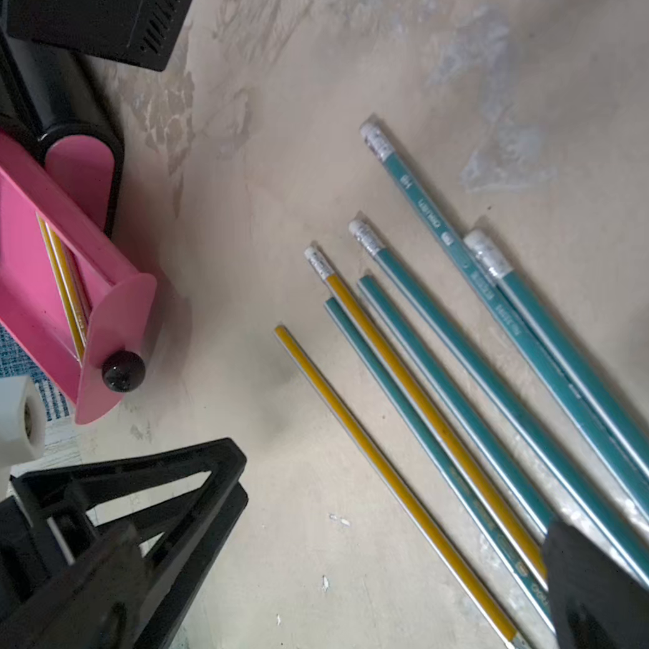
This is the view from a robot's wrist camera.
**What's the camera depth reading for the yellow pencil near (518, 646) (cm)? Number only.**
16.4

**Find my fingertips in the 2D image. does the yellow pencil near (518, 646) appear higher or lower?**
lower

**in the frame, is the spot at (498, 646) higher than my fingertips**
no

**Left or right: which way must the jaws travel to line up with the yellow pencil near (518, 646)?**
right

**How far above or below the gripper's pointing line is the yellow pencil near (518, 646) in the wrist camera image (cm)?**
9.3 down

